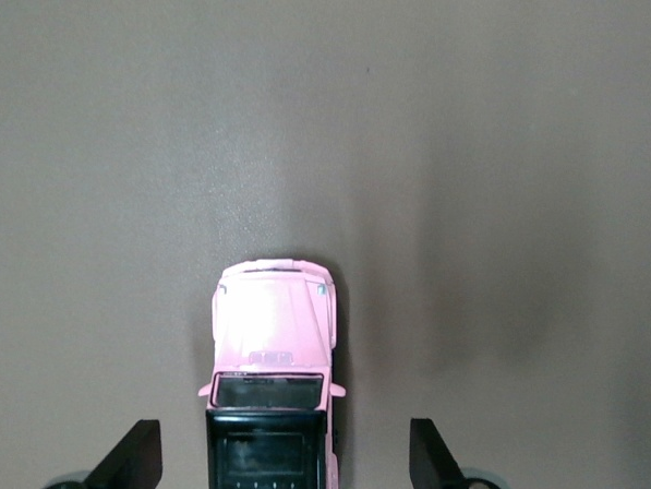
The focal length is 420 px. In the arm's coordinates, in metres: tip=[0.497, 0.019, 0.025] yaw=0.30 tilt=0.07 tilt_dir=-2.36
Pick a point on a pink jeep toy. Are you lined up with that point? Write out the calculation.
Pink jeep toy: pixel (274, 361)
Spot straight below the gripper: (286, 426)
Error right in the picture ~ -0.004 m
Error up in the picture ~ 0.025 m
Picture right, in the arm's axes = (cos(yaw), sin(yaw)) = (cos(0.30), sin(0.30)) = (0.955, 0.296)
Picture up, in the arm's axes = (-sin(yaw), cos(yaw)) = (-0.296, 0.955)
Move = error right * picture right + error up * picture up = -0.004 * (0.955, 0.296) + 0.025 * (-0.296, 0.955) = (-0.011, 0.023) m
New position = tip + move = (0.497, 0.019) + (-0.011, 0.023) = (0.486, 0.042) m
Length of the move = sqrt((-0.011)**2 + 0.023**2) = 0.025 m
Lined up (within 0.02 m)? 0.025 >= 0.02, so no
